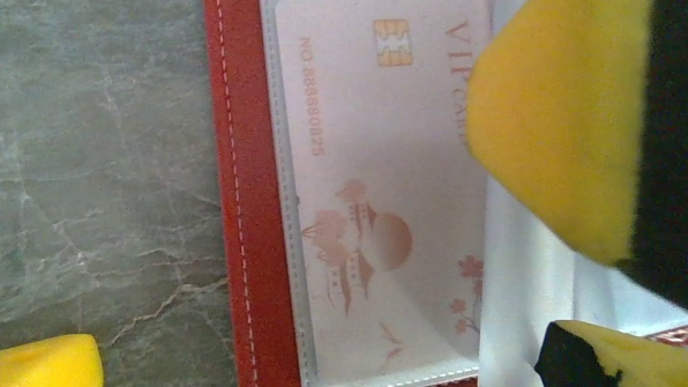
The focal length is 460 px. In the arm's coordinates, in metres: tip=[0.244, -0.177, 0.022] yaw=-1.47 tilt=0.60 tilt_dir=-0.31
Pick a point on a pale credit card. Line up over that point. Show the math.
Pale credit card: at (371, 58)
Going straight down, the gripper lands at: (312, 338)
Offset right in the image ≈ 0.015 m
Offset up in the image ≈ 0.064 m
Image right, in the arm's axes = (cos(yaw), sin(yaw)) = (cos(-1.47), sin(-1.47)) = (0.101, -0.995)
Image up, in the arm's axes = (-sin(yaw), cos(yaw)) = (0.995, 0.101)
Move = offset right × image right + offset up × image up = 0.015 × (0.101, -0.995) + 0.064 × (0.995, 0.101) = (0.065, -0.008) m
Goal = tip + move = (0.244, -0.177) + (0.065, -0.008) = (0.309, -0.185) m
Length of the move = √(0.065² + (-0.008)²) = 0.065 m
Lined up before moving (within 0.02 m)? 0.065 ≥ 0.02, so no
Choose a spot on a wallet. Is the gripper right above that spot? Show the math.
Wallet: at (396, 283)
Going straight down, the gripper lands at: (312, 338)
Offset right in the image ≈ 0.020 m
Offset up in the image ≈ 0.011 m
Image right, in the arm's axes = (cos(yaw), sin(yaw)) = (cos(-1.47), sin(-1.47)) = (0.101, -0.995)
Image up, in the arm's axes = (-sin(yaw), cos(yaw)) = (0.995, 0.101)
Move = offset right × image right + offset up × image up = 0.020 × (0.101, -0.995) + 0.011 × (0.995, 0.101) = (0.013, -0.019) m
Goal = tip + move = (0.244, -0.177) + (0.013, -0.019) = (0.257, -0.196) m
Length of the move = √(0.013² + (-0.019)²) = 0.023 m
Lined up (within 0.02 m)? 0.023 ≥ 0.02, so no
